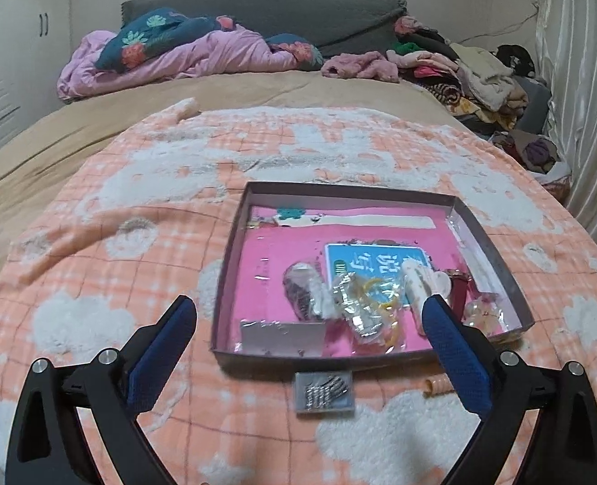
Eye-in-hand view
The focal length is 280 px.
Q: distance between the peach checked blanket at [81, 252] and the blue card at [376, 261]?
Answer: about 36.8 cm
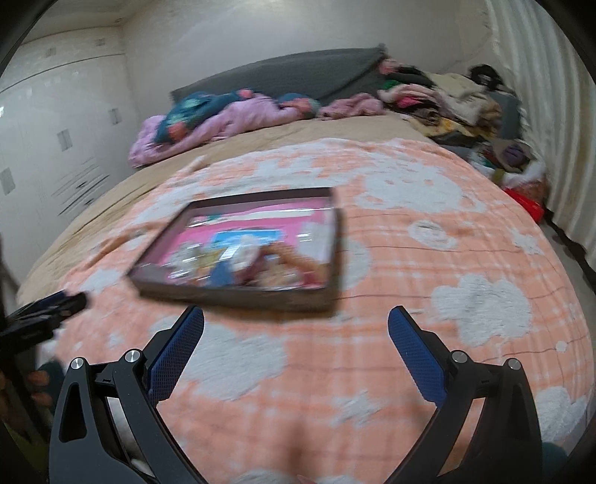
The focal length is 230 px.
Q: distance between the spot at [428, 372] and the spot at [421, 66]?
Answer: about 232.0 cm
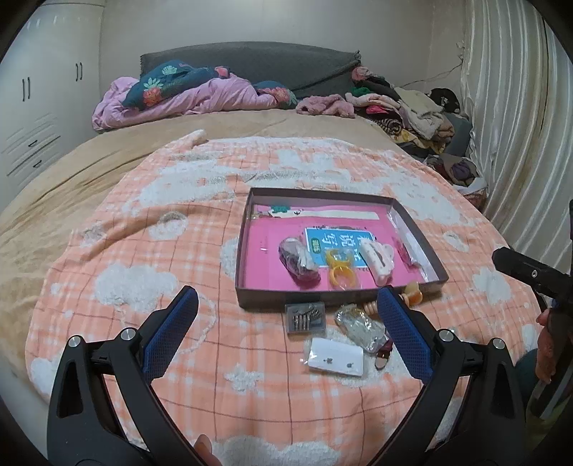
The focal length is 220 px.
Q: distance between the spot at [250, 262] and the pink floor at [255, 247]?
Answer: about 3.0 cm
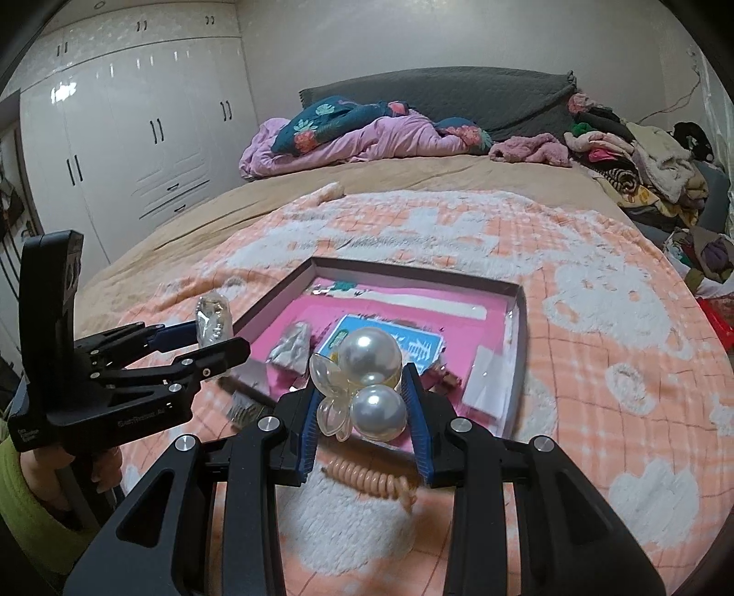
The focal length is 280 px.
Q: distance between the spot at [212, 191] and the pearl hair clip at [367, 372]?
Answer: about 271.3 cm
